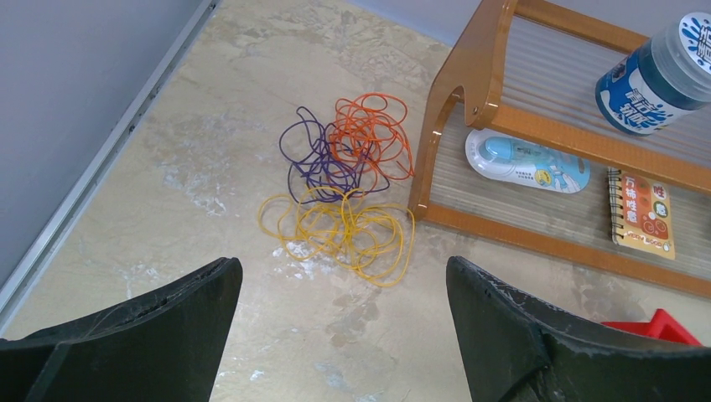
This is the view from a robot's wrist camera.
Which of the correction-tape dispenser near column 527, row 163 or the jar near column 658, row 79 would a ball rolled straight from the camera at constant speed take longer to hit, if aimed at each in turn?

The correction-tape dispenser

If something struck the jar near column 658, row 79 on its right as seen in the photo, would the jar near column 658, row 79 move toward the edge or the middle of the frame?

The middle

Gripper's trailing side when heading for the jar near column 658, row 79, camera view: right or left?

Left

Would the jar near column 658, row 79 need a longer hook than the correction-tape dispenser near column 527, row 163 to pull it in to the camera?

No

